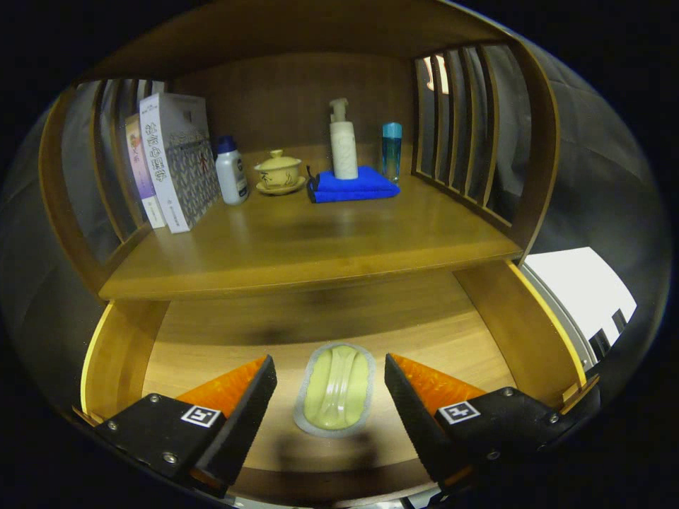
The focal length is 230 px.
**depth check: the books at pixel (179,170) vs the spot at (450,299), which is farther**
the spot at (450,299)

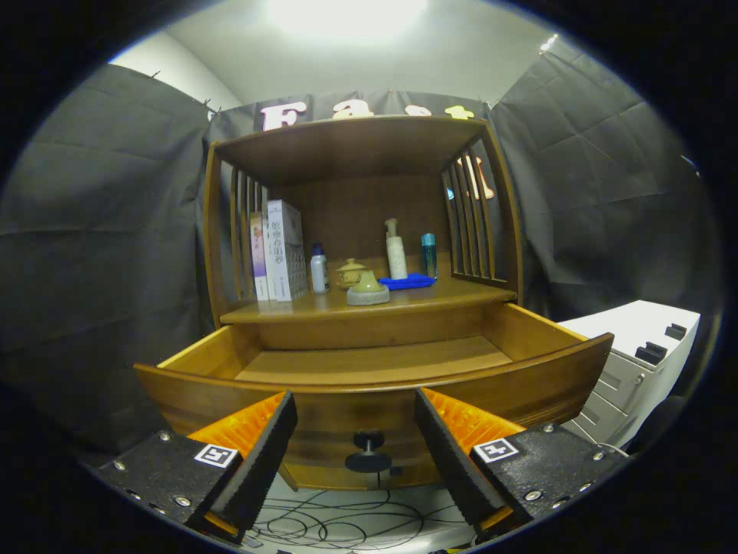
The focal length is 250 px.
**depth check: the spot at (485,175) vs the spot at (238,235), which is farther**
the spot at (485,175)

